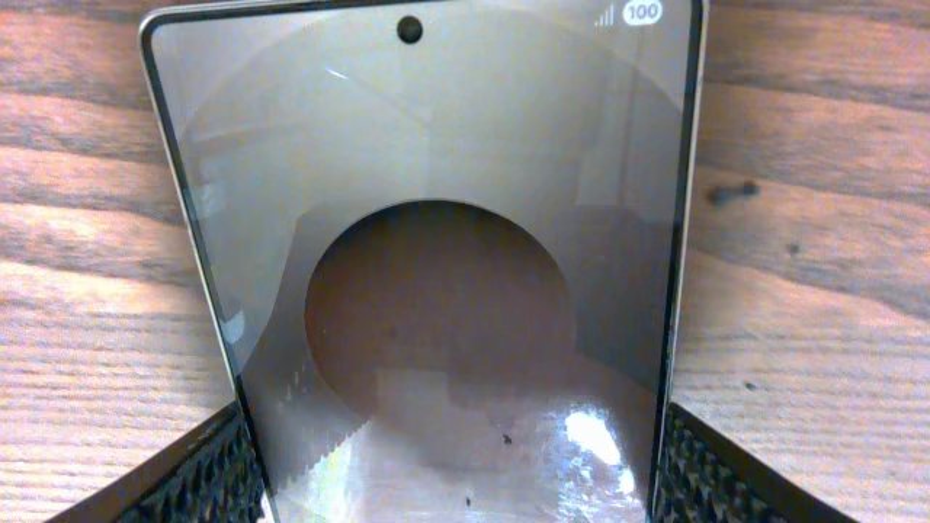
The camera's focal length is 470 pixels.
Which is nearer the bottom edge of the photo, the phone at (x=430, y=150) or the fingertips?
the fingertips
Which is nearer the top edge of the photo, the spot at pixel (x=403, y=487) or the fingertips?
the fingertips
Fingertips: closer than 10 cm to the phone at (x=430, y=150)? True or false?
true
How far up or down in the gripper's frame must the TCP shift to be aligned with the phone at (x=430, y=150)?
5.5 cm up
